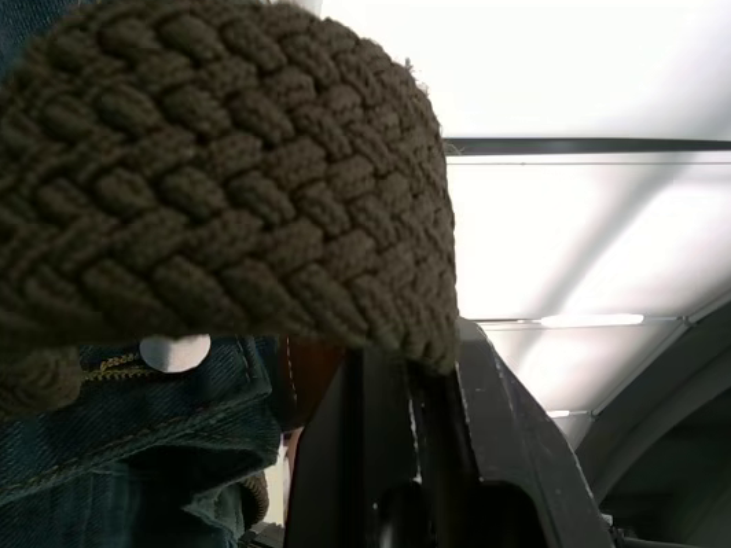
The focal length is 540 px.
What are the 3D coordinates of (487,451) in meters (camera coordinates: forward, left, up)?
(0.063, -0.014, -0.021)

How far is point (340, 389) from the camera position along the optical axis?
73 mm

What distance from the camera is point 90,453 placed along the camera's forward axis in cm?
13.0

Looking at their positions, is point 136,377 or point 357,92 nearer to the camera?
point 357,92

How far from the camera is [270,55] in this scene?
0.061 metres

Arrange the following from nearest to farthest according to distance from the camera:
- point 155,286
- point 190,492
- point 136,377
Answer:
point 155,286, point 136,377, point 190,492

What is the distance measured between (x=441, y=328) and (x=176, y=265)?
0.104ft

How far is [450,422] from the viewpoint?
0.067 m

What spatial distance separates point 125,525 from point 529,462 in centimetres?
15.1

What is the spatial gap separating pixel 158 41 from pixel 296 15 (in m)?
0.016

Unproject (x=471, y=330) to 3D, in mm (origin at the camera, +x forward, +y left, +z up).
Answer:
(81, -16, -9)

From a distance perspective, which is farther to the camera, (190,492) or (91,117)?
(190,492)

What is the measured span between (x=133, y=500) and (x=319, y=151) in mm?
155

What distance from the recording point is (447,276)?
0.226ft

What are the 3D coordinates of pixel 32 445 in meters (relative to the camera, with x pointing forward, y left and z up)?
(0.115, 0.072, -0.037)

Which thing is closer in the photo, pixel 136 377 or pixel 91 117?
pixel 91 117

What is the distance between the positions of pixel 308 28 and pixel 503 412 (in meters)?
0.052

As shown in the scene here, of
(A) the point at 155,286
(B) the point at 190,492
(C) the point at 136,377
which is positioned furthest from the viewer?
(B) the point at 190,492

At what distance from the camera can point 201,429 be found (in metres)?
0.157

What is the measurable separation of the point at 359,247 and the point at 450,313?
0.016 metres

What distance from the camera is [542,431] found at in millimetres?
67

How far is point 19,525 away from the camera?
121 mm

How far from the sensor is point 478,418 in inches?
2.58
